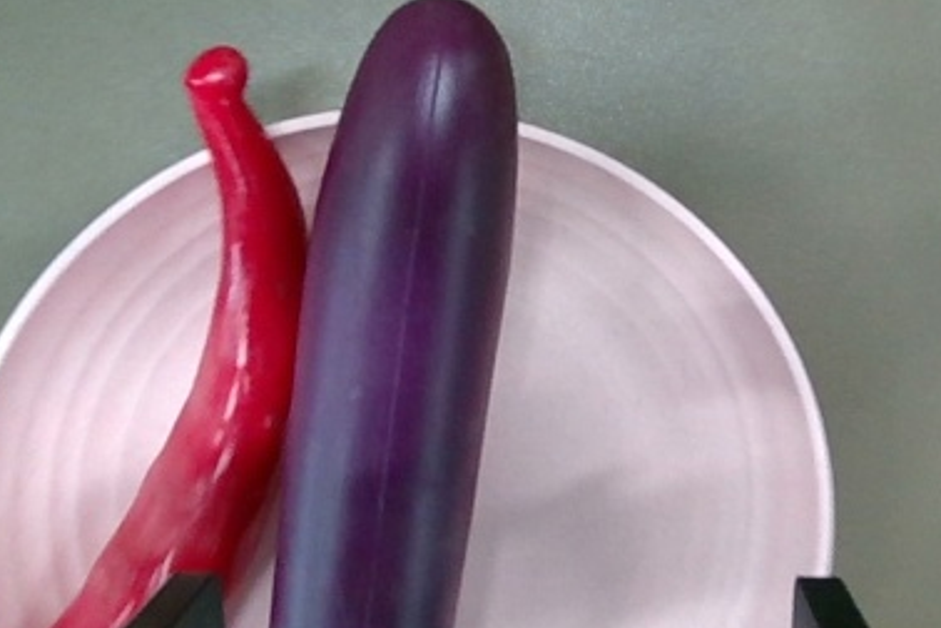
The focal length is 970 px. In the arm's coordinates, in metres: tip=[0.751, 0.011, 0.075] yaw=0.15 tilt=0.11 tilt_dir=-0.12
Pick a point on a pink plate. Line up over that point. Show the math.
Pink plate: at (638, 444)
Where the gripper would land: (499, 448)
Offset right in the image ≈ 0.034 m
Offset up in the image ≈ -0.001 m
Image right, in the arm's axes = (cos(yaw), sin(yaw)) = (cos(0.15), sin(0.15)) = (0.989, 0.149)
Image up, in the arm's axes = (-sin(yaw), cos(yaw)) = (-0.149, 0.989)
Move = offset right × image right + offset up × image up = 0.034 × (0.989, 0.149) + (-0.001) × (-0.149, 0.989) = (0.034, 0.004) m
Goal = tip + move = (0.751, 0.011) + (0.034, 0.004) = (0.785, 0.015) m
Length of the move = √(0.034² + 0.004²) = 0.034 m
Lined up before moving (within 0.02 m)? 0.034 ≥ 0.02, so no
